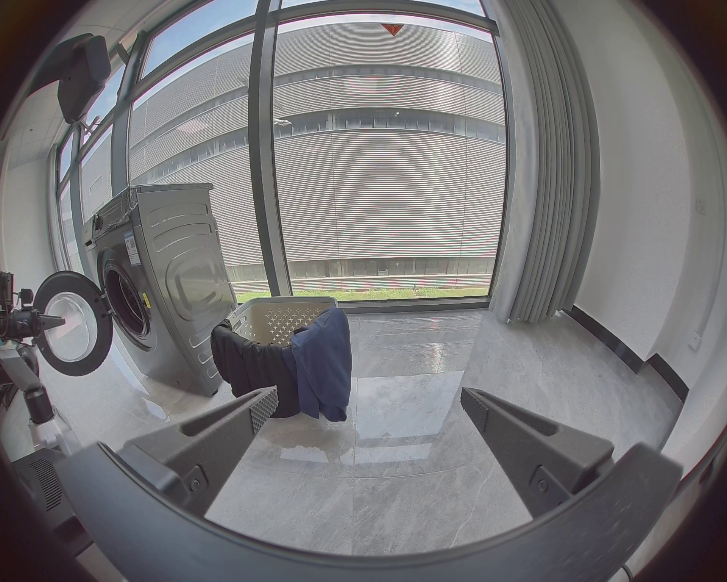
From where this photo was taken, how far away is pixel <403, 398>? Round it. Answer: About 69 centimetres.
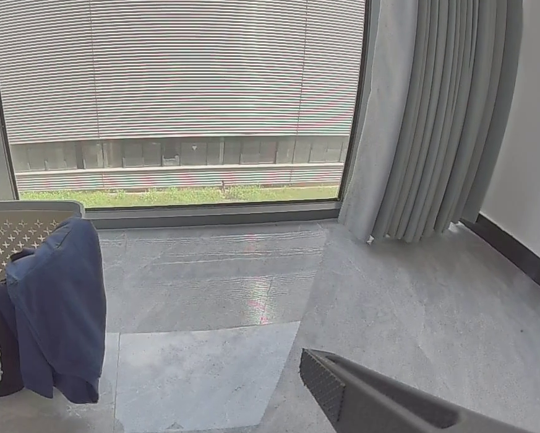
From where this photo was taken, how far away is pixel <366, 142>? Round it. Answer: About 122 centimetres.
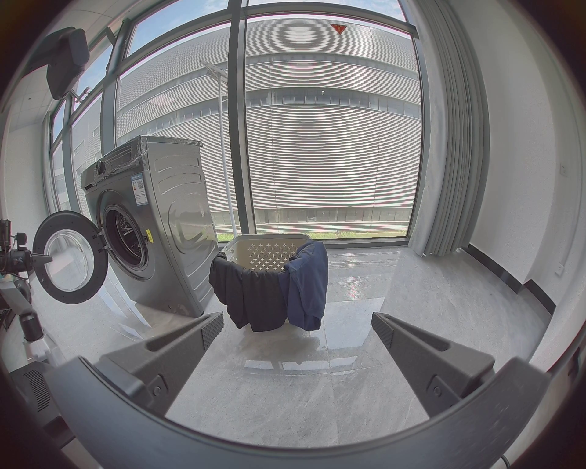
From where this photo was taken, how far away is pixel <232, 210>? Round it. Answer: About 116 centimetres.
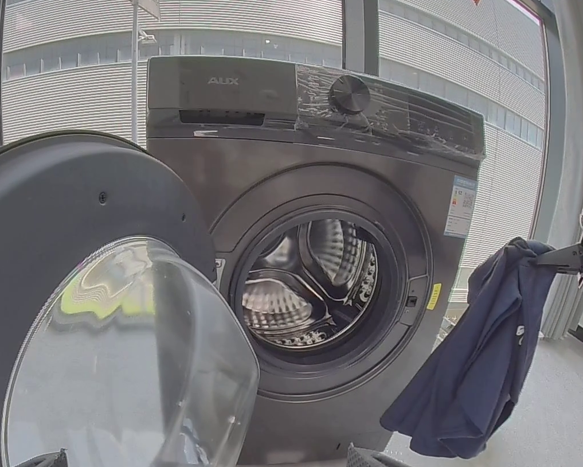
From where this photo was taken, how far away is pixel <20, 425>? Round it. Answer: About 10 centimetres.
